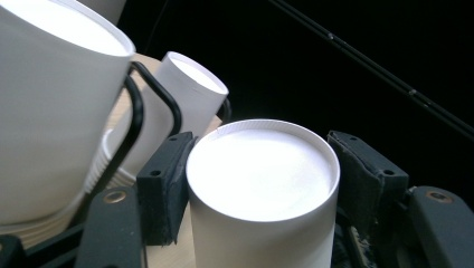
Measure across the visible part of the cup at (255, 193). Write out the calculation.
Actual size ~ 4.8 cm
Edge pixels: (190, 193), (337, 193)
Apparent size = 337 - 190 = 147 px
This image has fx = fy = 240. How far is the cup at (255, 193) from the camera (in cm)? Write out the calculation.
Depth = focal length * actual size / apparent size = 240 * 4.8 / 147 = 7.8 cm
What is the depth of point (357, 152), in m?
0.084
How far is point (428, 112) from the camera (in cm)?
91.3
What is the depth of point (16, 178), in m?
0.096
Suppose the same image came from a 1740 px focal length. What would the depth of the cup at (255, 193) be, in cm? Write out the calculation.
Depth = focal length * actual size / apparent size = 1740 * 4.8 / 147 = 56.8 cm
